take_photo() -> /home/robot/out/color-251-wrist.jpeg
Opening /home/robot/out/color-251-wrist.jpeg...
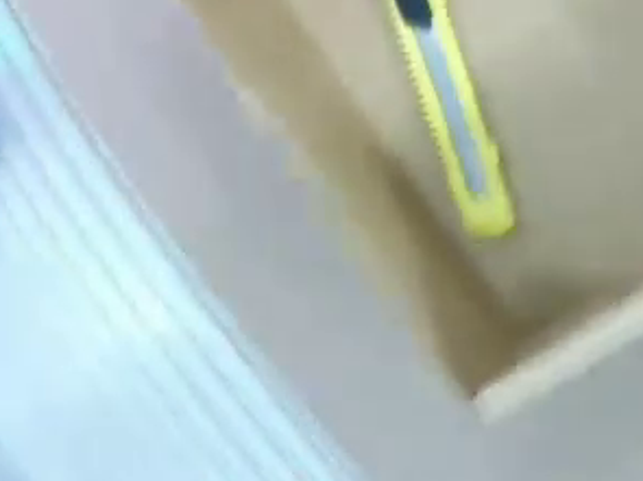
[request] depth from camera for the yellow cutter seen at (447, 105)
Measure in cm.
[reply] 34.3cm, roughly.
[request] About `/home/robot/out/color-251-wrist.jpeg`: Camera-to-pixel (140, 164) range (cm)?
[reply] 41.9cm, roughly.
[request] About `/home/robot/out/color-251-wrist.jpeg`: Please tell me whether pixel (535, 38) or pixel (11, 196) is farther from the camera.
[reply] I think pixel (11, 196).
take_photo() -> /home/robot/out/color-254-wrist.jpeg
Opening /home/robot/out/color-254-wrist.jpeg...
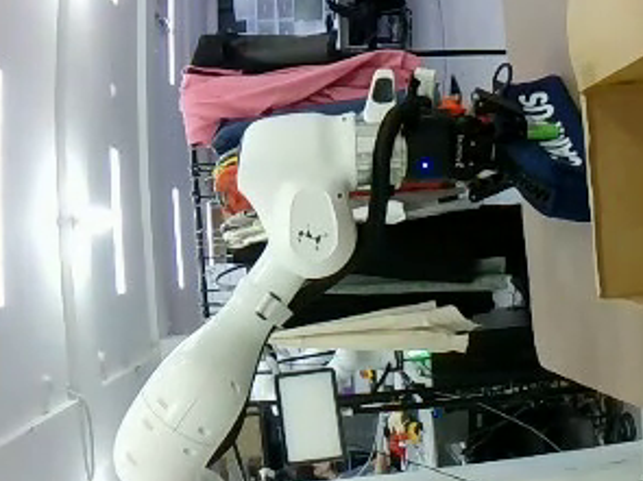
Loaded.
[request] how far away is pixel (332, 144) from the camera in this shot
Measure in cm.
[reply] Roughly 84.8cm.
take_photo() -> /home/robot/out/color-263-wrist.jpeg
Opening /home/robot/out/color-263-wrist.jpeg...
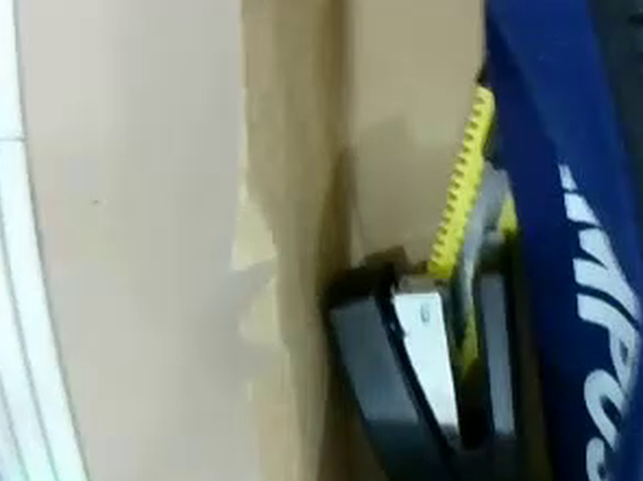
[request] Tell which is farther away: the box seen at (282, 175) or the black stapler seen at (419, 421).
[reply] The black stapler is further.
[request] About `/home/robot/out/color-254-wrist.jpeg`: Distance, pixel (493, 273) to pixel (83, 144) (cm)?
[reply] Roughly 346.3cm in a straight line.
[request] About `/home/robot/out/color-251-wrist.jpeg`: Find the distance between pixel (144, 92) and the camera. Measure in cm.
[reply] 40.7cm, roughly.
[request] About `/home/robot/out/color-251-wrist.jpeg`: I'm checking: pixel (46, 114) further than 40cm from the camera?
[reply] Yes
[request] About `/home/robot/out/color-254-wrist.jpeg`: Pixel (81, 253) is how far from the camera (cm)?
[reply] The camera is 470.2cm from pixel (81, 253).
